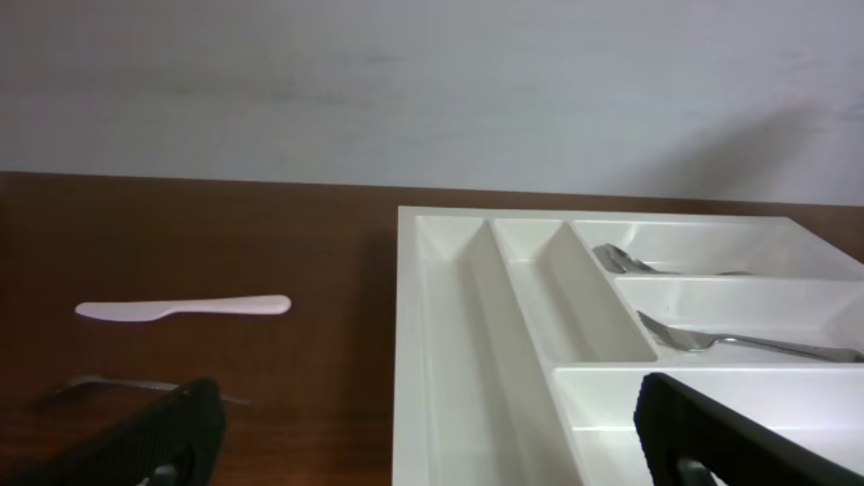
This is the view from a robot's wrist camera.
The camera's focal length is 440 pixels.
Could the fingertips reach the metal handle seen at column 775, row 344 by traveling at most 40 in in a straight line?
yes
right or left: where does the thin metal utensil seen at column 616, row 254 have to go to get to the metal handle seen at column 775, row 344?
right
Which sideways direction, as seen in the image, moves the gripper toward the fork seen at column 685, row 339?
right
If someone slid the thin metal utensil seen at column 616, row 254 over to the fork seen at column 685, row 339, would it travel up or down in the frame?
down
